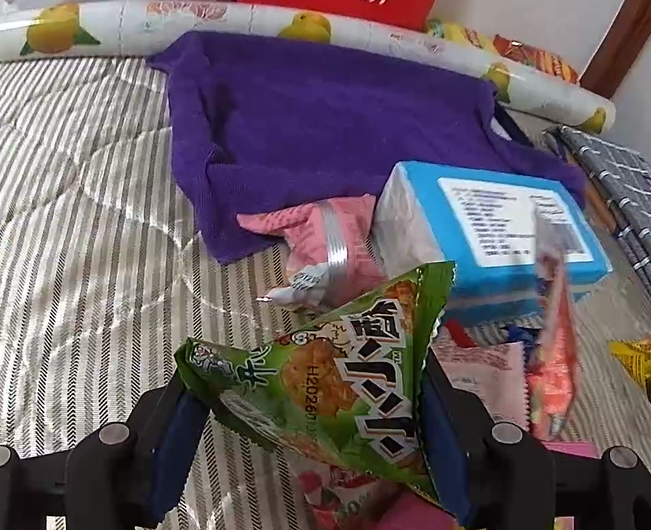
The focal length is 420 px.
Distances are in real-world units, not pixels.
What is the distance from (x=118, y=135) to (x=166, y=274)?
13.4 centimetres

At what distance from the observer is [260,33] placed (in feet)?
1.155

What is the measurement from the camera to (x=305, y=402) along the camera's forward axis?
0.087 m

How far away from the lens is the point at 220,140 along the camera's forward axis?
291 mm

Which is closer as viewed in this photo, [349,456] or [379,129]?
[349,456]

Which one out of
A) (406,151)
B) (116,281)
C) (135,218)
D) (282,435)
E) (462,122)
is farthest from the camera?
(462,122)

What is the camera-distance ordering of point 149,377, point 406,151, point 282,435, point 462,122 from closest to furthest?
1. point 282,435
2. point 149,377
3. point 406,151
4. point 462,122

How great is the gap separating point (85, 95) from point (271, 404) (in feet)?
1.091

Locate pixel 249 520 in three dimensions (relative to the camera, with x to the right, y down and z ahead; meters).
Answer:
(-0.032, 0.112, 0.157)

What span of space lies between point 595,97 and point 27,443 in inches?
30.60

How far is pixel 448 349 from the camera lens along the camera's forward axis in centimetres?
18.6

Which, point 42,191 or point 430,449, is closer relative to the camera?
point 430,449

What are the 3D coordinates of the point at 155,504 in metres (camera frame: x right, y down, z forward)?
(-0.030, 0.043, 0.061)

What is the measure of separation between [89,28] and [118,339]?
0.968 ft

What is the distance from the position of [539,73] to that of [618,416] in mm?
454

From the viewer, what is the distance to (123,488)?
0.061m

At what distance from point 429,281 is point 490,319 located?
167 mm

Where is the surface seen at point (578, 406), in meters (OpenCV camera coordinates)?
(0.176, 0.100, 0.241)

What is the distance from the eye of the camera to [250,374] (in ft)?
0.290

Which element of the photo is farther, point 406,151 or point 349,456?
point 406,151

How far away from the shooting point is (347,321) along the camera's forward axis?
0.099 meters

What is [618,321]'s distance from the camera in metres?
0.309

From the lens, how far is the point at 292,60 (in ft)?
1.215
